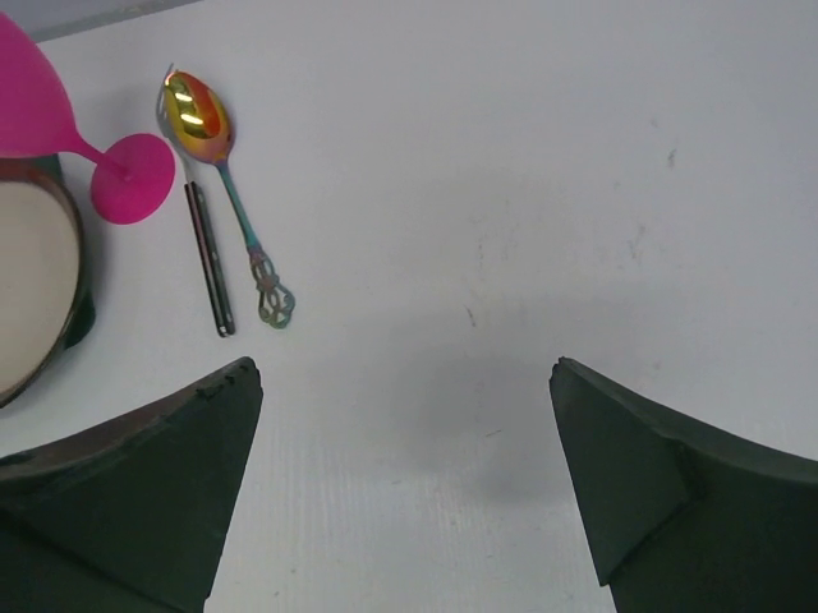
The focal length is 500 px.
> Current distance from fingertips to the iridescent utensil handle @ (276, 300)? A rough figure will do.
20 centimetres
